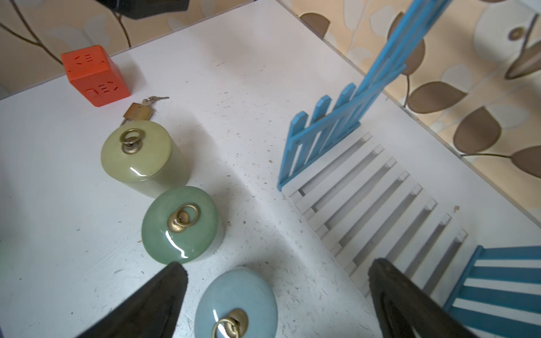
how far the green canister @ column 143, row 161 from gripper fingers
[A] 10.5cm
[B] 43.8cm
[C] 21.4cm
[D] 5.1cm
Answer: C
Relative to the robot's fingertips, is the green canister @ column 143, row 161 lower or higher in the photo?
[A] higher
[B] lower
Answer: A
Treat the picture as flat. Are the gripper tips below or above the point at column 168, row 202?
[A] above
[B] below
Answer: B
